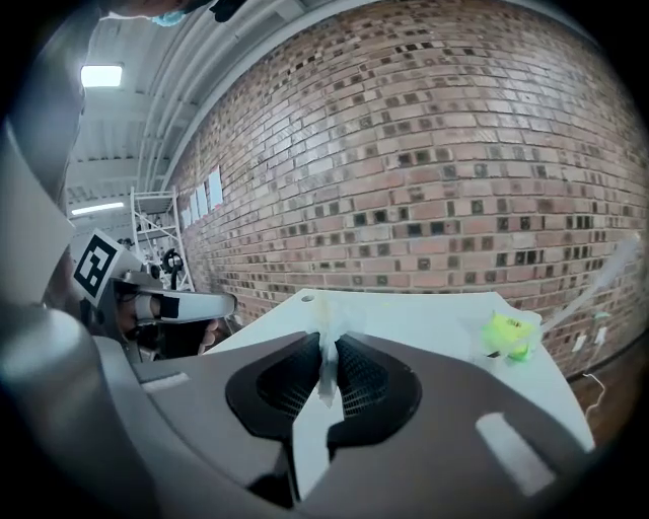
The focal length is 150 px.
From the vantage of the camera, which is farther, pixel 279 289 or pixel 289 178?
pixel 279 289

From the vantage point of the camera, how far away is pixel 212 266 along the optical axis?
1242 millimetres

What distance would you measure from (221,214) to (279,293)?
29.27 inches

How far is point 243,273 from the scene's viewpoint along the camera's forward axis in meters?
0.988

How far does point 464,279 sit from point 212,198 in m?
1.619

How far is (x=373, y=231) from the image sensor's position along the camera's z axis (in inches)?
21.26

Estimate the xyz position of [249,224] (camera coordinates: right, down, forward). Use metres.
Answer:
(-0.457, -0.189, 0.847)

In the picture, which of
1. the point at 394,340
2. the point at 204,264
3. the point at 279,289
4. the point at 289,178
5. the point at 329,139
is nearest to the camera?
the point at 394,340

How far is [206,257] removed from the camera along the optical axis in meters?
1.282

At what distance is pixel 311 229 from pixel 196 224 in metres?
1.431

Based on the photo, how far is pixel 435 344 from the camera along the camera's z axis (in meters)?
0.270

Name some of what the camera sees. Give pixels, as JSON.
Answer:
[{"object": "green packet", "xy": [503, 335]}]

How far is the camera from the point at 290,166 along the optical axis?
0.638 meters

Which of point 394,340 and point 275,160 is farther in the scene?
point 275,160

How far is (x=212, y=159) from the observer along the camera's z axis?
3.096ft

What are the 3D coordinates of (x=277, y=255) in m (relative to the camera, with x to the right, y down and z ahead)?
(-0.262, -0.001, 0.791)

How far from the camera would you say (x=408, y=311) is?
413 millimetres

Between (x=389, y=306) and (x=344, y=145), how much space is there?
23.92 inches
